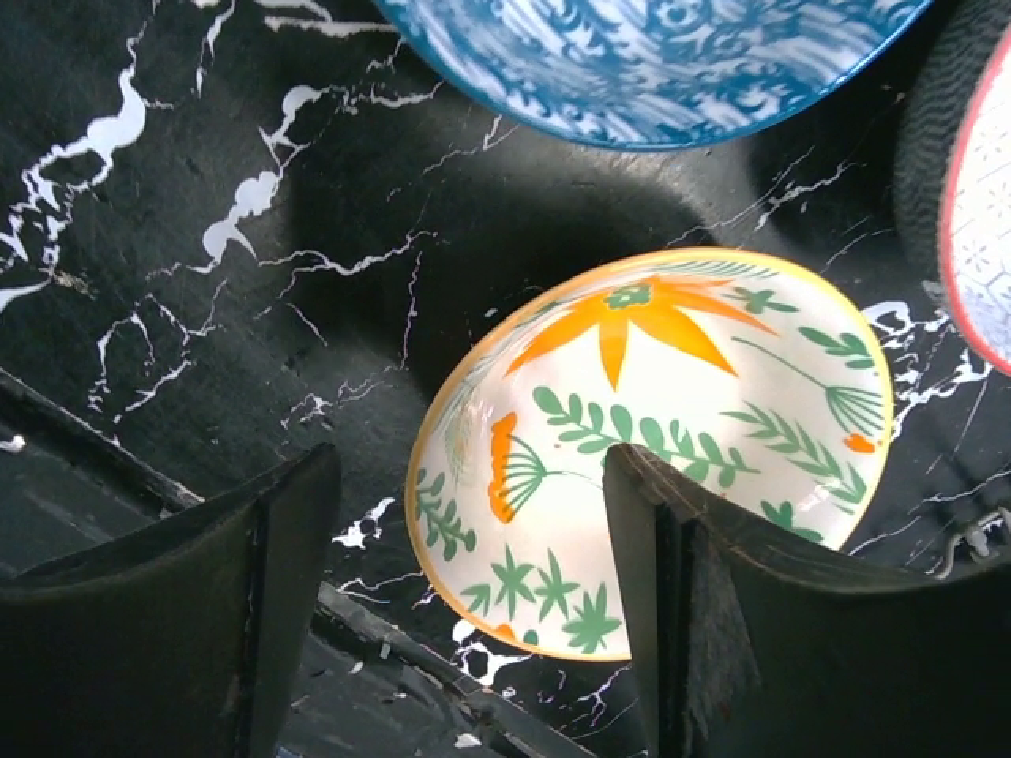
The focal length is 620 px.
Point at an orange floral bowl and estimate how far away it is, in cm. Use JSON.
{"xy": [729, 362], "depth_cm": 18.3}
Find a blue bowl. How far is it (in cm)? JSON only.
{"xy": [626, 75], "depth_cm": 12.7}
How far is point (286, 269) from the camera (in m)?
0.171
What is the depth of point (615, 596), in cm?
18.8
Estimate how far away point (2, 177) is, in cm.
15.2
